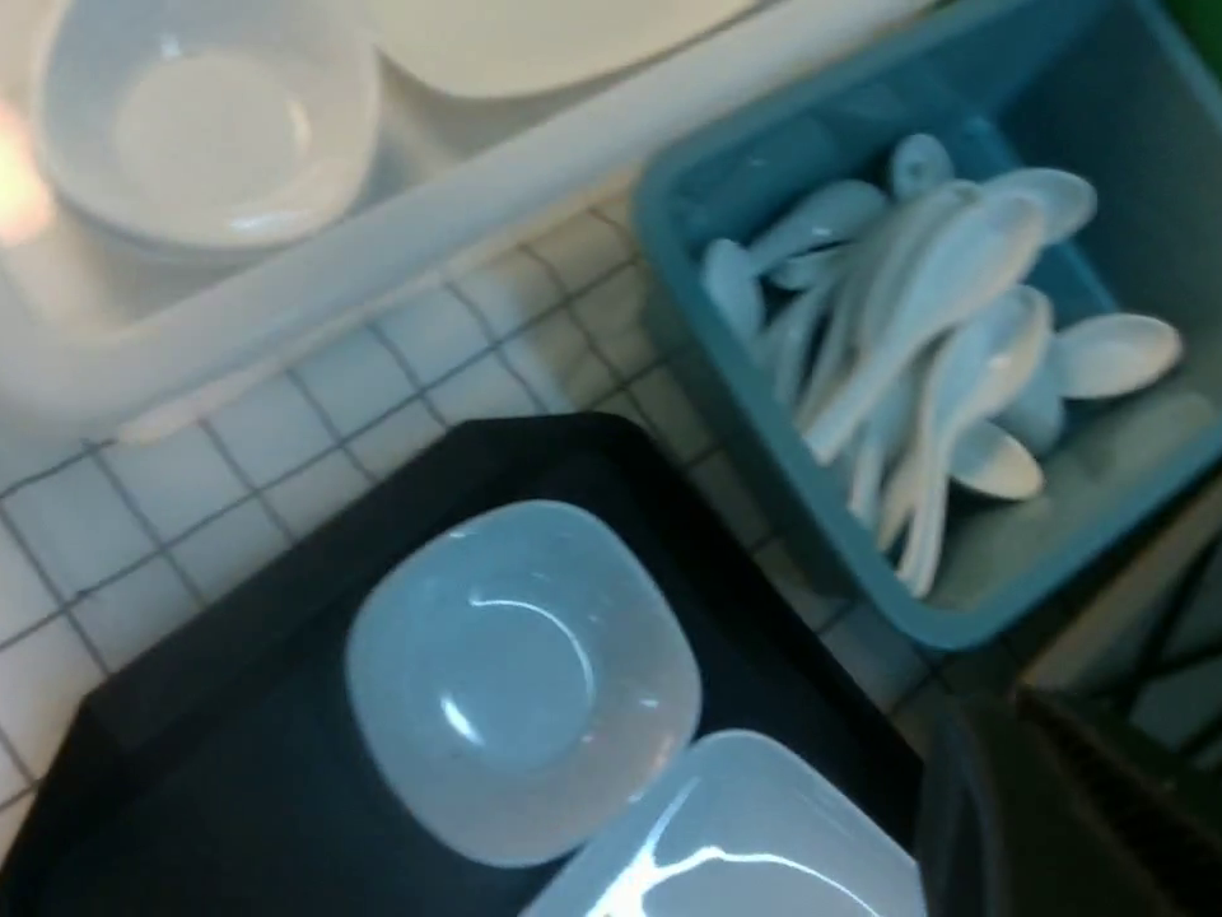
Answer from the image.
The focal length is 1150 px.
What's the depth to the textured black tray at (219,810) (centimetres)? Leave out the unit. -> 41.0
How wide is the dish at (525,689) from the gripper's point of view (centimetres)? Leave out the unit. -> 12.7
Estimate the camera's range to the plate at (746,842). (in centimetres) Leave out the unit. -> 46.1
